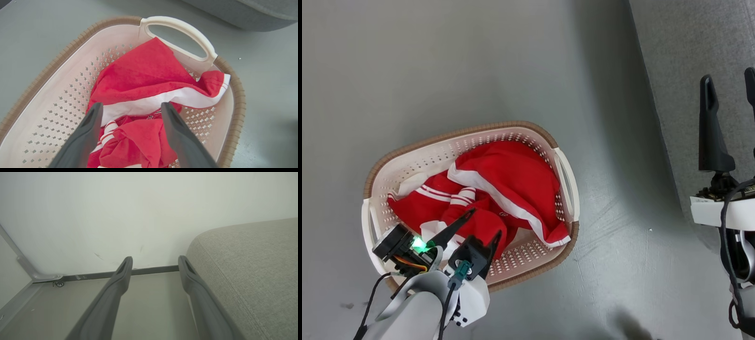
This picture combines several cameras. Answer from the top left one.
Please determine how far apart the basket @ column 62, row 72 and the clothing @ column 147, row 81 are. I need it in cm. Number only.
12.6

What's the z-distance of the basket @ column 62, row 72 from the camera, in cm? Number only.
20.7

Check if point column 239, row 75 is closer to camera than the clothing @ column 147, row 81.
No.

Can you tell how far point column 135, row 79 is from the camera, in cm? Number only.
22.8

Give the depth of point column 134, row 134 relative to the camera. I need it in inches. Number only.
6.9

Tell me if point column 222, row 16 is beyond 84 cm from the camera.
No.

